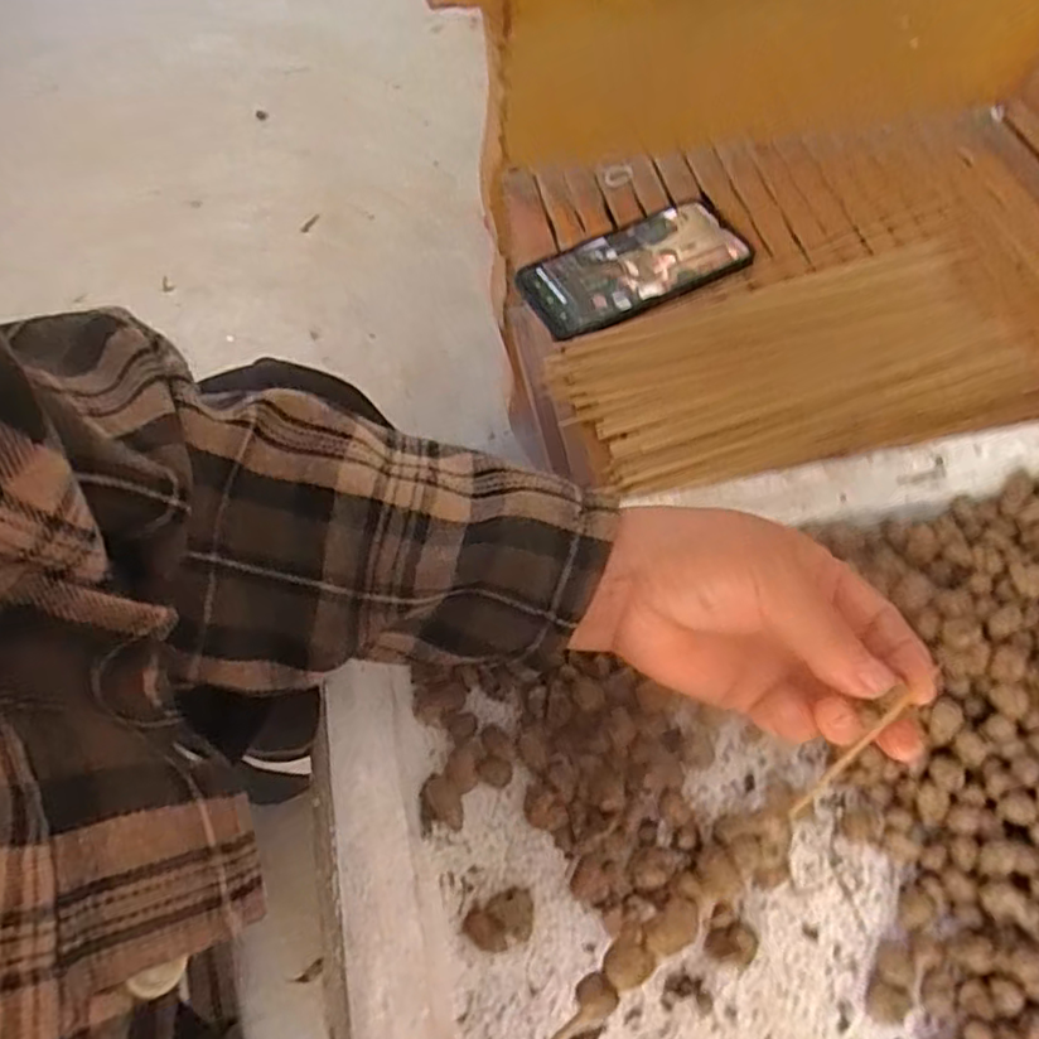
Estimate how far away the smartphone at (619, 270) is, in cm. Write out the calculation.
Opposite edges: (532, 311), (731, 228)
Physical size parallel to the image plane ≈ 15.5 cm
Apparent size = √((731 − 532)² + (311 − 228)²) = 216 px
Focal length ≈ 780 px
Depth = focal length × physical size ÷ apparent size = 780 × 15.5 ÷ 216 = 56.0 cm
